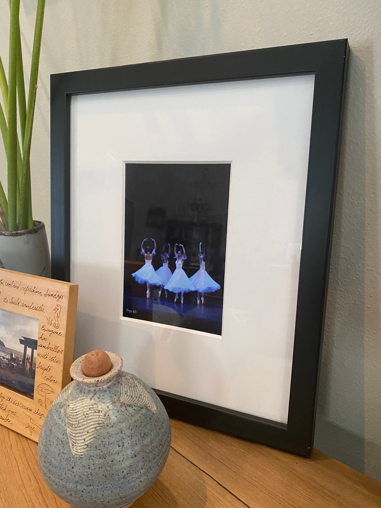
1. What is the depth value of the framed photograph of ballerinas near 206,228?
Relative to the camera, the framed photograph of ballerinas near 206,228 sits at a depth of 46 cm.
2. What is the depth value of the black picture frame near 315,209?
Relative to the camera, the black picture frame near 315,209 sits at a depth of 41 cm.
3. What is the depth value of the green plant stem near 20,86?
Relative to the camera, the green plant stem near 20,86 sits at a depth of 51 cm.
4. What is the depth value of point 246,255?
Relative to the camera, point 246,255 sits at a depth of 45 cm.
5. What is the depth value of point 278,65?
Relative to the camera, point 278,65 sits at a depth of 41 cm.
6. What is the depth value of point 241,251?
Relative to the camera, point 241,251 sits at a depth of 45 cm.
